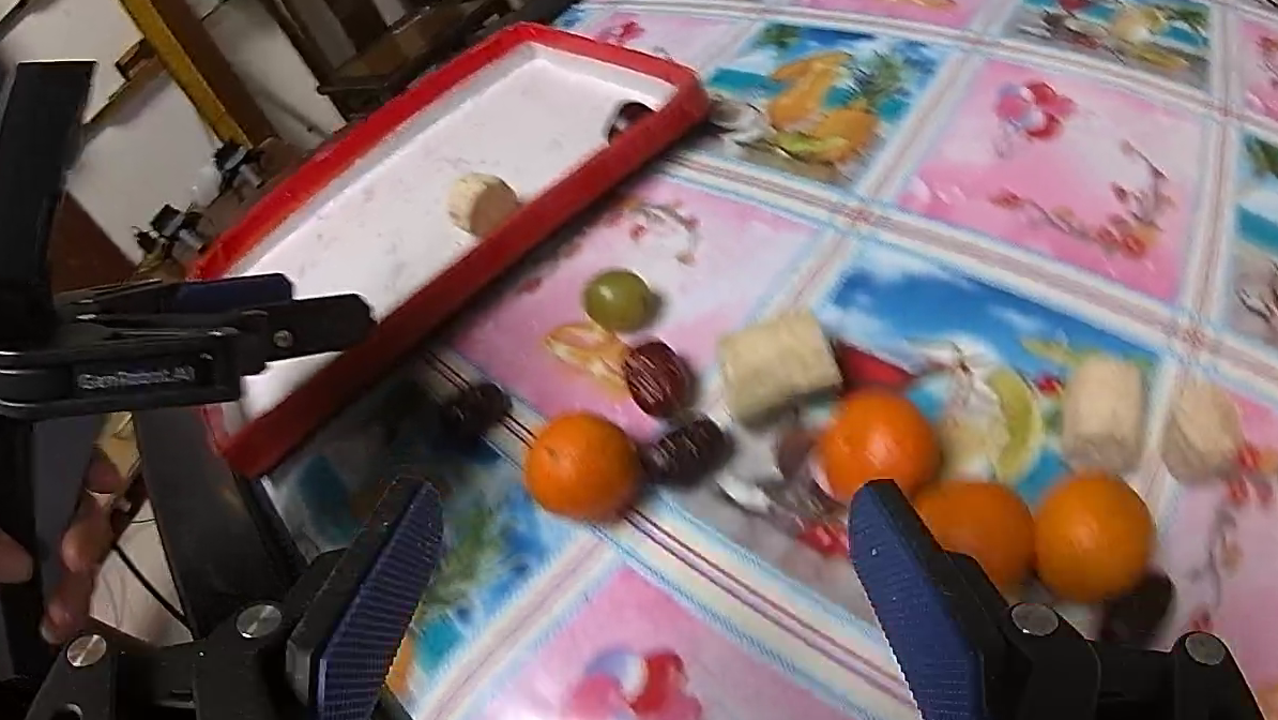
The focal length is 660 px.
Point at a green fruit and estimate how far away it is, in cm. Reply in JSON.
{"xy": [621, 302], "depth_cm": 25.3}
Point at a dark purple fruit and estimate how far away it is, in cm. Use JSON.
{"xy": [698, 447], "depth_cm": 20.3}
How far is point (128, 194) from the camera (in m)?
1.59
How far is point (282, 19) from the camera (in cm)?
140.3
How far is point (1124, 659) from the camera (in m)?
0.06
